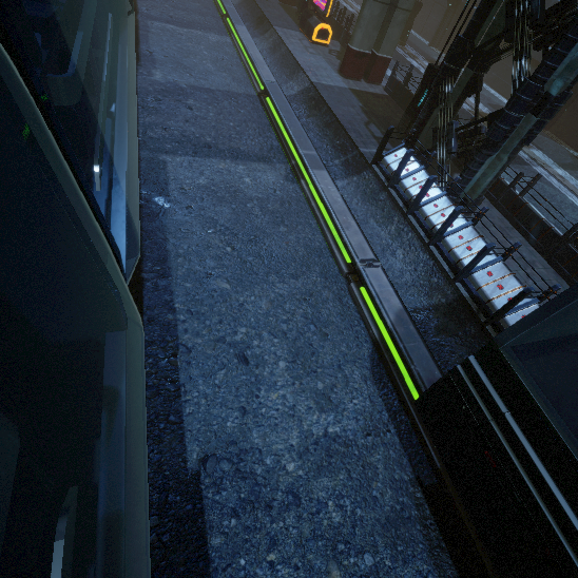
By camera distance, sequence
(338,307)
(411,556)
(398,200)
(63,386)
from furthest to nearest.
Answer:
(398,200) → (338,307) → (411,556) → (63,386)

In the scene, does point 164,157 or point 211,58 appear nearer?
point 164,157

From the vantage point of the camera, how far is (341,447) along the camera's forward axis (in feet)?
20.0

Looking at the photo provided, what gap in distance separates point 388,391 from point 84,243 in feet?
20.9

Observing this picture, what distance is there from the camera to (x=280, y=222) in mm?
9452

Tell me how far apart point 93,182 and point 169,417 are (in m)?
3.90

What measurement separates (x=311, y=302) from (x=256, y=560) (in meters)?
4.75

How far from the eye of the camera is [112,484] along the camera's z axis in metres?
2.37

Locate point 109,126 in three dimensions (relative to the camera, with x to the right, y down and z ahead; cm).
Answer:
(-328, -298, 609)

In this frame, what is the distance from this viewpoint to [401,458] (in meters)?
6.26

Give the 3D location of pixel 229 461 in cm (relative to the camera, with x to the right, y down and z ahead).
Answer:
(-94, 274, 553)

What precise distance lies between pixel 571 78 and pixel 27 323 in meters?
10.4

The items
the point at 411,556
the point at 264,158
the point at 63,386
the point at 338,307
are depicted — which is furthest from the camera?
the point at 264,158

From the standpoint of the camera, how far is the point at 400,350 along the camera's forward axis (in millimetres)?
6905

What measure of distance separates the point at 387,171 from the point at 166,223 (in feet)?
22.0

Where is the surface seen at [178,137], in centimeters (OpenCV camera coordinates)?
(-355, -490, 1075)

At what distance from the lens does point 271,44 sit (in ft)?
56.2

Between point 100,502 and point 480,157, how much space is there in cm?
978

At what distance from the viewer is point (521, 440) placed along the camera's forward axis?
12.5ft

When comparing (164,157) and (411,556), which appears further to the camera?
(164,157)

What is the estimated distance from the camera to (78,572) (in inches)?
103

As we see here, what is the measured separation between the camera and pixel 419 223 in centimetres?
906

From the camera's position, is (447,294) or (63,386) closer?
(63,386)
